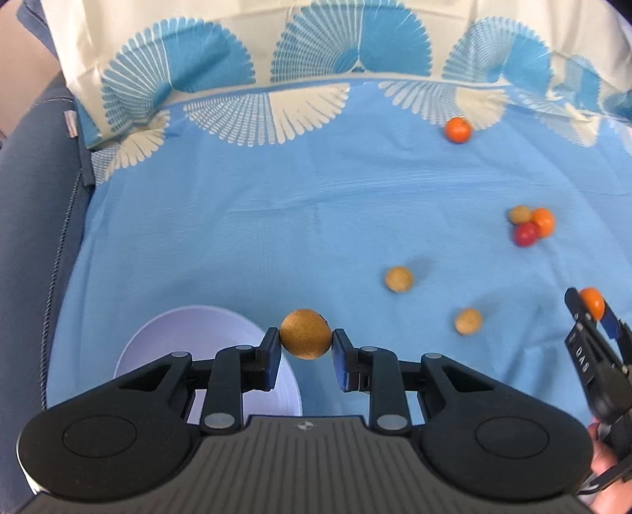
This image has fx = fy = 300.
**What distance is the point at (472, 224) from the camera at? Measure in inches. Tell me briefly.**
Estimated at 11.9 inches.

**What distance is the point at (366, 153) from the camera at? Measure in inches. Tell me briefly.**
Estimated at 13.8 inches.

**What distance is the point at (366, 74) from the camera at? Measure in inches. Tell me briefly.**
Estimated at 15.5 inches.

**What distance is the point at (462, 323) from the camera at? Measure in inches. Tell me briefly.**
Estimated at 9.8 inches.

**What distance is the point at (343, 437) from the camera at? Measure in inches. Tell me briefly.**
Estimated at 2.2 inches.

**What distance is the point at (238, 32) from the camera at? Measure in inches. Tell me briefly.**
Estimated at 12.3 inches.

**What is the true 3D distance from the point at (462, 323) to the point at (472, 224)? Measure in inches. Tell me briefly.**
Around 4.8 inches, point to point.

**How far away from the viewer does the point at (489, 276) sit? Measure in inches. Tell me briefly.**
It's about 10.8 inches away.

